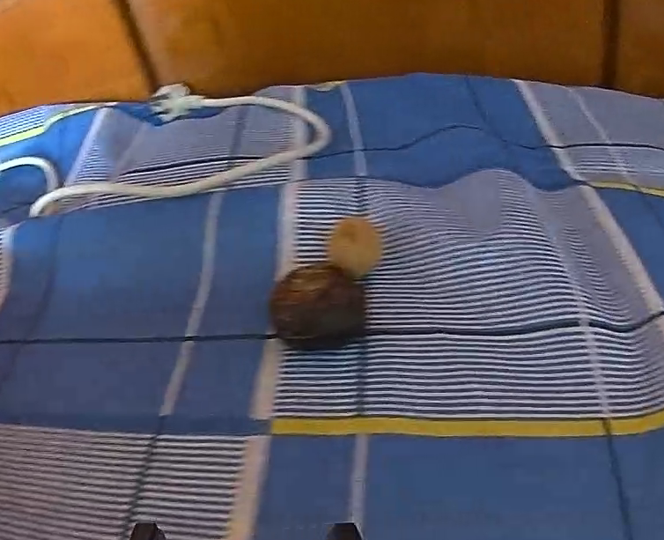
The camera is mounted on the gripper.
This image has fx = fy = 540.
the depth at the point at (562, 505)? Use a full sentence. Along the camera's viewing axis, the point at (562, 505) is 15 cm out.
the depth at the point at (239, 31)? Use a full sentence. Along the camera's viewing axis, the point at (239, 31) is 41 cm out.
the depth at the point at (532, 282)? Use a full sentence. Along the camera's viewing axis, the point at (532, 282) is 23 cm out.
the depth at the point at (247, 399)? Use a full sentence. Along the camera's viewing axis, the point at (247, 399) is 20 cm out.
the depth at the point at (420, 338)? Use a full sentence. Along the camera's viewing axis, the point at (420, 338) is 22 cm out.
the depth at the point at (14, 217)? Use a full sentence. Along the camera's viewing axis, the point at (14, 217) is 32 cm out.
